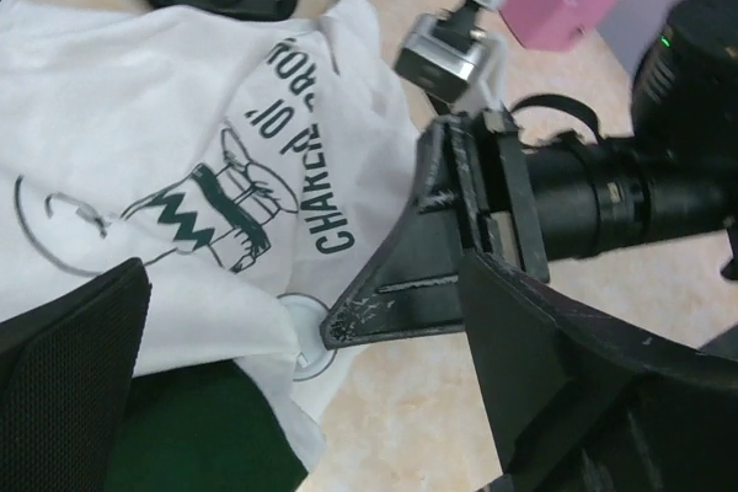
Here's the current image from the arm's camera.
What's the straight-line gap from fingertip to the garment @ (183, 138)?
~9.8 inches.
